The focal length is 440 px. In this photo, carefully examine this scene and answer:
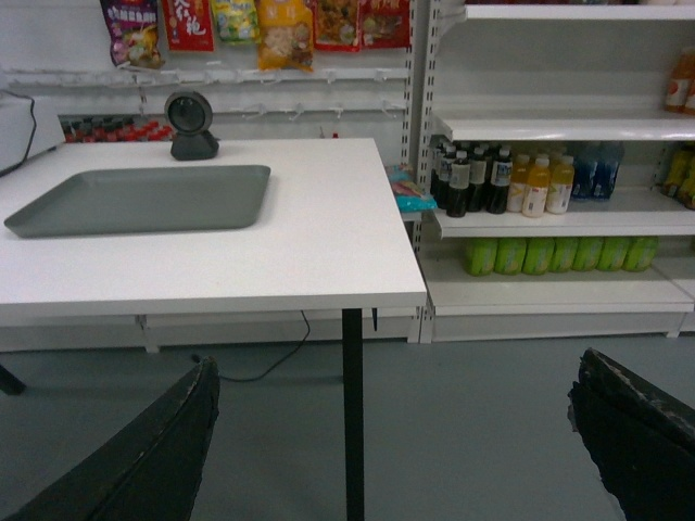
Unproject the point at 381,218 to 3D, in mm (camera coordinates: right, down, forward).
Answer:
(41, -74, 651)

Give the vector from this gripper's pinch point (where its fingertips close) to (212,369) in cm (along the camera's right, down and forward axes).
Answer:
(-4.0, -0.1, -0.6)

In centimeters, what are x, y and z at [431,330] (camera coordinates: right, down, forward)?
(26.7, 21.6, 150.4)

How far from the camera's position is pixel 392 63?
1.44 meters

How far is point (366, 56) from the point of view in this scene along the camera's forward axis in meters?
1.42

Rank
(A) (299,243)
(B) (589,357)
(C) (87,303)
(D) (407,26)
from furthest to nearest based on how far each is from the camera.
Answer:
(D) (407,26) → (A) (299,243) → (C) (87,303) → (B) (589,357)

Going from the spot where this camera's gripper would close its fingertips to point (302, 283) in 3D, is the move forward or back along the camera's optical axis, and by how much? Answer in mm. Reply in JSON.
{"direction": "forward", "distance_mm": 395}

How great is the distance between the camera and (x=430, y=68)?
1452 mm

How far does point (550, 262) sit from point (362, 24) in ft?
3.40

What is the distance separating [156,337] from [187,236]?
39.32 inches

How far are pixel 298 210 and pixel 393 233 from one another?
0.17 m

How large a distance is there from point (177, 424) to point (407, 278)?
0.44m

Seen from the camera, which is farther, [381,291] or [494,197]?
[494,197]

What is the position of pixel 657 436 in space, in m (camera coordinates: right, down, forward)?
(0.053, 0.030, 0.075)

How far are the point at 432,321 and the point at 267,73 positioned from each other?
3.237ft

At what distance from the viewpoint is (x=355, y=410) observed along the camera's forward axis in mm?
810

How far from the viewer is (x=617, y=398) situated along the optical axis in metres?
0.08

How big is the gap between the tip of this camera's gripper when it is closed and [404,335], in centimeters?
144.3

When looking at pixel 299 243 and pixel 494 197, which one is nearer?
pixel 299 243

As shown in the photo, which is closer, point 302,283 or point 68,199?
point 302,283

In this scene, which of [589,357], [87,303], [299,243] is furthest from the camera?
[299,243]

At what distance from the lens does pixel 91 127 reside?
1.34 m

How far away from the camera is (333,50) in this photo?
1379 millimetres

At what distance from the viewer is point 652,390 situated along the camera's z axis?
0.279 ft

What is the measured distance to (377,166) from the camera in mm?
873

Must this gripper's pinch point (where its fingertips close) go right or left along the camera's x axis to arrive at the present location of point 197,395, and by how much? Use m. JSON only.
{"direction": "left", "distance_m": 0.040}

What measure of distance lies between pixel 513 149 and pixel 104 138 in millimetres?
1319
